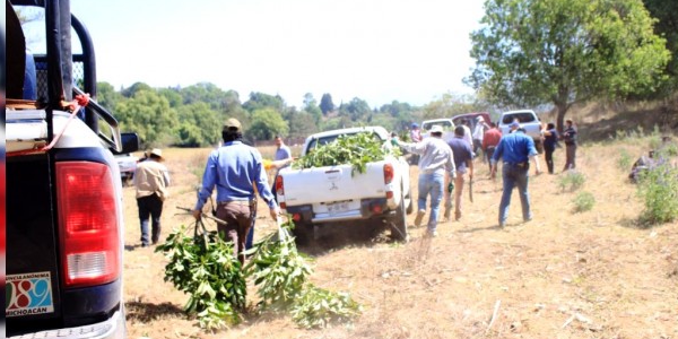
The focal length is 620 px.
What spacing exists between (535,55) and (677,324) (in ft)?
81.5

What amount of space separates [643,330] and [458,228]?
5485mm

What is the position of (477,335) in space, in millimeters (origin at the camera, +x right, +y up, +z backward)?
(1126, -1346, -4991)

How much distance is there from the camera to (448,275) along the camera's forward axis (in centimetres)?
702

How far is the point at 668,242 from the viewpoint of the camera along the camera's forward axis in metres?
7.62

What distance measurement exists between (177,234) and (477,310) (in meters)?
2.92

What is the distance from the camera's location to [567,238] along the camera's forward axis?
27.9 feet

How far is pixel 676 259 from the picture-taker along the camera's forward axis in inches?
267

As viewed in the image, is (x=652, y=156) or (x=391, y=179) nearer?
(x=391, y=179)

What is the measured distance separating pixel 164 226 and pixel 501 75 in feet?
64.6

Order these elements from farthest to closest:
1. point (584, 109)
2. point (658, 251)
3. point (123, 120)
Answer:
point (123, 120), point (584, 109), point (658, 251)

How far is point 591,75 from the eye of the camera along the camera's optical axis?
28413 mm

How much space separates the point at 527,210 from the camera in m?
10.3

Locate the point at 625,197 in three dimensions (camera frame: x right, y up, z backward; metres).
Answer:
(5.50, -0.53, -11.82)

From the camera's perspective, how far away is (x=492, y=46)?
94.6 ft

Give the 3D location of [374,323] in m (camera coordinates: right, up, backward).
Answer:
(0.32, -1.37, -5.48)

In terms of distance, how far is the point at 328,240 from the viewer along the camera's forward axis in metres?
9.90

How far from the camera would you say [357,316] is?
18.9ft

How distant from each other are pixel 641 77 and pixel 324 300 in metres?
26.9

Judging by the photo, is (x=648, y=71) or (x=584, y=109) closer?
(x=648, y=71)

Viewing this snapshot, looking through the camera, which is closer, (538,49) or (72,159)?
(72,159)

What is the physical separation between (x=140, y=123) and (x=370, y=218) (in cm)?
5758

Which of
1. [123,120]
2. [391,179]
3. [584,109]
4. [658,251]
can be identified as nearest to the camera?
[658,251]
